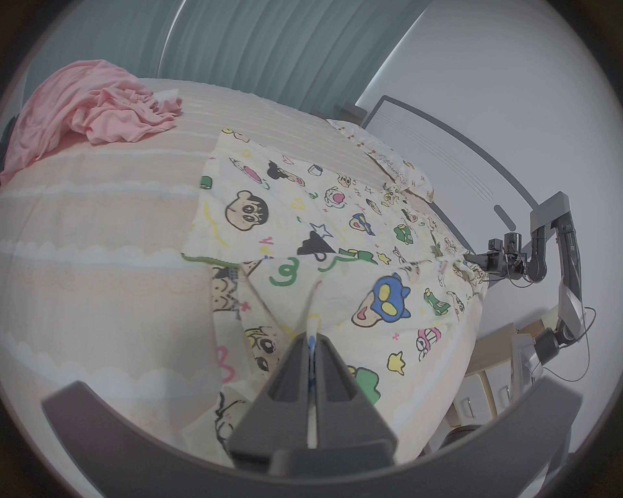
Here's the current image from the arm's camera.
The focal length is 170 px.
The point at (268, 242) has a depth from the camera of 5.3in.
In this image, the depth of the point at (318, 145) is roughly 17.6in.
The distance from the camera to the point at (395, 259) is 8.4in.
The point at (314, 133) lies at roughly 22.4in from the camera.
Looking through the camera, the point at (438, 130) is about 29.7in away.
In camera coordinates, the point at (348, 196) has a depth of 11.0in.
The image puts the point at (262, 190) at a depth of 6.5in.
